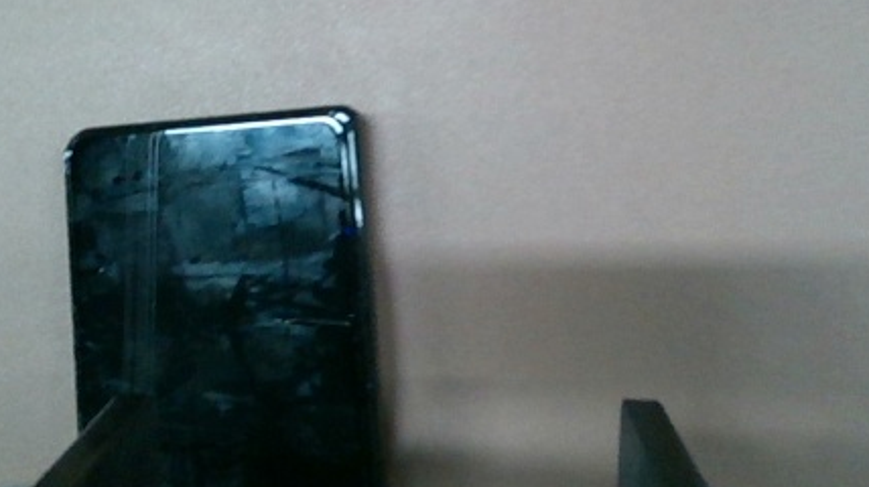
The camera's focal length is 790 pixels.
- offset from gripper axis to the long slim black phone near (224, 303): Left: 42 mm, up: 17 mm.
